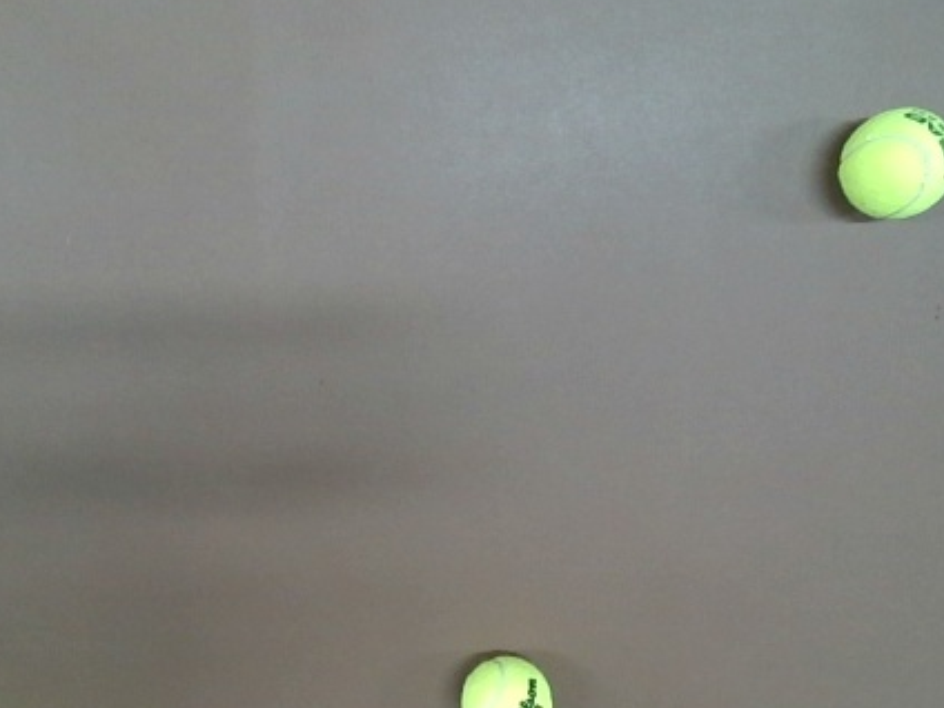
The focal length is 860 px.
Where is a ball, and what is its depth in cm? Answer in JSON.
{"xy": [900, 159], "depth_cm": 51.6}
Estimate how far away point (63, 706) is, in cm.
69.4
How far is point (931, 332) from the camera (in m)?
0.598
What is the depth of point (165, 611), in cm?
66.9
